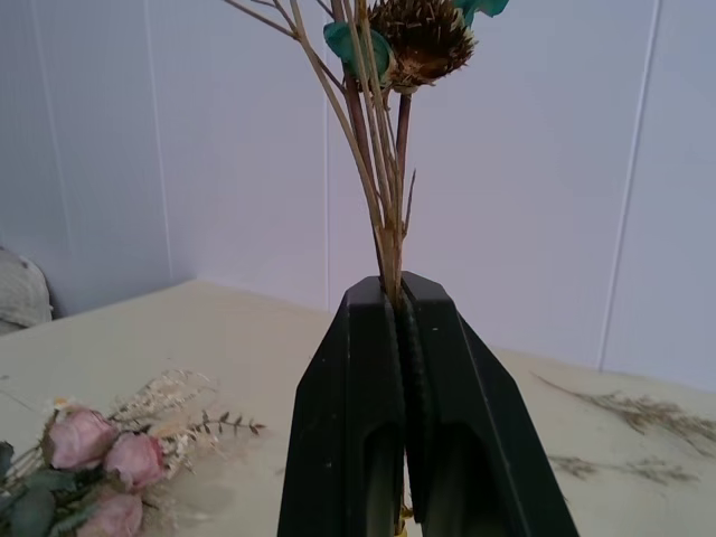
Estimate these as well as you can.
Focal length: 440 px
measured depth of the surface at 638,255 ... 0.453 metres
camera range to the surface at 321,252 ... 0.664 metres
the surface at 647,411 camera depth ... 0.421 metres
range to the surface at 58,208 ... 0.884 metres
farthest of the surface at 111,439 and the surface at 167,177 ... the surface at 167,177
the surface at 71,459 z distance from camera ... 0.252 metres
d(the surface at 111,439, the surface at 167,177) ... 0.614 metres
